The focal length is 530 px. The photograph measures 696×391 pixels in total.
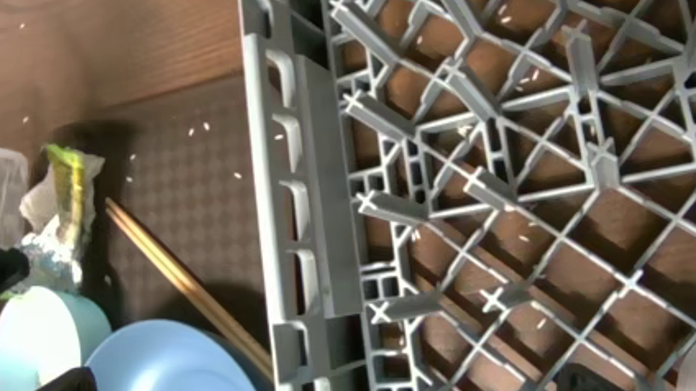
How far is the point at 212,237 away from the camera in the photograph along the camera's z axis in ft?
1.360

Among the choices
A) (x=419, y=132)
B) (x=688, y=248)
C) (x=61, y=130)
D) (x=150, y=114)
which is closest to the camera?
(x=688, y=248)

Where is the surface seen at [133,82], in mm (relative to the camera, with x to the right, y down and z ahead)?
(-196, -102, 484)

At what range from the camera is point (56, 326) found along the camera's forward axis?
450 millimetres

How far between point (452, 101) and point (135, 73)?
304 mm

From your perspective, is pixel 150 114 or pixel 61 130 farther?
pixel 61 130

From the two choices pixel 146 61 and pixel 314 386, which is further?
pixel 146 61

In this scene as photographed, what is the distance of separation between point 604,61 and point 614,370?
16.3 centimetres

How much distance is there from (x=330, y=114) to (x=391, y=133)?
0.052 m

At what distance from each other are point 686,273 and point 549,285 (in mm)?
66

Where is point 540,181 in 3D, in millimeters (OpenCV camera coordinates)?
(109, -8, 305)

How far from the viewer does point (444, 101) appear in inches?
13.21

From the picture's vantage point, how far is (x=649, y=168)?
28.2 centimetres

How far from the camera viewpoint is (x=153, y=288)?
1.430 feet

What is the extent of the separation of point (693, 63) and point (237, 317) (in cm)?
32.3

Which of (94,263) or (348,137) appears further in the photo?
(94,263)

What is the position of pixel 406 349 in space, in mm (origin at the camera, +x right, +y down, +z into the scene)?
(35, 93, 321)

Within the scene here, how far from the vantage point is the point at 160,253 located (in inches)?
17.04

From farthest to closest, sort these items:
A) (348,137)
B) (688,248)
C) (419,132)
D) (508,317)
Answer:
(348,137) → (419,132) → (508,317) → (688,248)

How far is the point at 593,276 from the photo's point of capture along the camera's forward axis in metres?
0.290

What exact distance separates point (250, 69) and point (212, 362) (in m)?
0.217

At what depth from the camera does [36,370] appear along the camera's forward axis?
46.8 centimetres

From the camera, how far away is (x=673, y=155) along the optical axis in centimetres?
27.7
